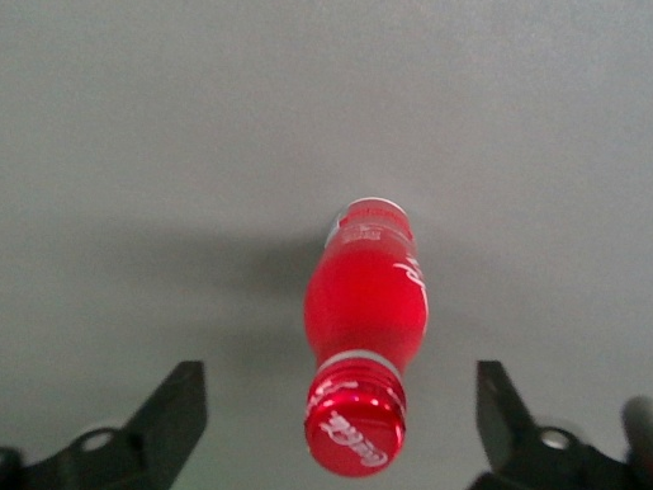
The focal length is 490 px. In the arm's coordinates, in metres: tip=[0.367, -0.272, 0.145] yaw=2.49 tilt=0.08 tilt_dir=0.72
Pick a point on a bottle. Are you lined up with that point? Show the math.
Bottle: pixel (367, 297)
Going straight down, the gripper lands at: (335, 371)
Gap right in the image ≈ 0.009 m
Gap up in the image ≈ 0.009 m
Image right, in the arm's axes = (cos(yaw), sin(yaw)) = (cos(2.49), sin(2.49)) = (-0.795, 0.606)
Image up, in the arm's axes = (-sin(yaw), cos(yaw)) = (-0.606, -0.795)
Move = gap right · image right + gap up · image up = 0.009 · (-0.795, 0.606) + 0.009 · (-0.606, -0.795) = (-0.013, -0.002) m
Target = tip + move = (0.367, -0.272) + (-0.013, -0.002) = (0.354, -0.274) m
Length of the move = √((-0.013)² + (-0.002)²) = 0.013 m
Lined up (within 0.02 m)? 0.013 < 0.02, so yes
